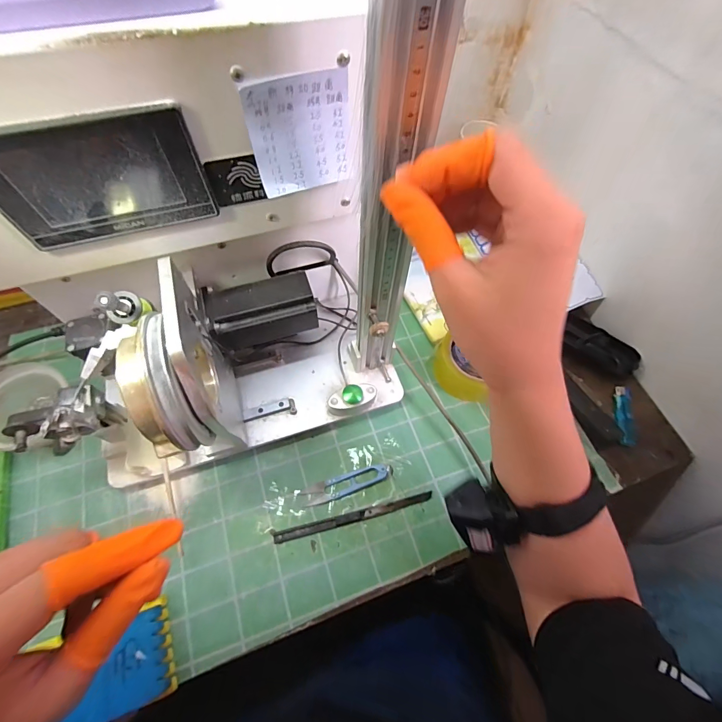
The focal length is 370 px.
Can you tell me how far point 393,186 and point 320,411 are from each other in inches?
11.99

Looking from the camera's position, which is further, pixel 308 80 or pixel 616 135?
pixel 616 135

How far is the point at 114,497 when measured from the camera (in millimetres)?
412

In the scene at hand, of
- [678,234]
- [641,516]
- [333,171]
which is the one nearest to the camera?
[333,171]

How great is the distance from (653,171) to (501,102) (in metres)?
0.302

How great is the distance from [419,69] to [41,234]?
0.286m

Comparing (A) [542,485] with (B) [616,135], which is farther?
(B) [616,135]

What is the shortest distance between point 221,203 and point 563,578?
1.301 ft

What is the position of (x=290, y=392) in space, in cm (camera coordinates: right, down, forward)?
(-8.8, 3.9, 45.6)

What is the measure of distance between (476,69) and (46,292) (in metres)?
0.635

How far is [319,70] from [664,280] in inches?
17.51

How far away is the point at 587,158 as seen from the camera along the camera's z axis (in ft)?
1.514

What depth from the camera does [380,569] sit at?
387 millimetres

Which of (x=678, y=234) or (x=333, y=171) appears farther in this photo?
(x=678, y=234)

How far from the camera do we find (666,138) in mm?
382

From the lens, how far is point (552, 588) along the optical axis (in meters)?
0.284

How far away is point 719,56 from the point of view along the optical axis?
33.3 centimetres

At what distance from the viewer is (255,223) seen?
330 millimetres

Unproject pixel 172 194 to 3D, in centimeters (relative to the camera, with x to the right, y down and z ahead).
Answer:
(-14.2, -12.6, 27.6)

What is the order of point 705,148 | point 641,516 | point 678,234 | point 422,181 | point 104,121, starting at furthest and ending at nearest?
point 641,516 > point 678,234 > point 705,148 > point 104,121 > point 422,181

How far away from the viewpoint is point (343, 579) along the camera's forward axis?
0.382 m

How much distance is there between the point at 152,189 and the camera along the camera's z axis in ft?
0.883

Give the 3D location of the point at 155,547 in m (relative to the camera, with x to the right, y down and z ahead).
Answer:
(-0.110, 0.100, 0.195)
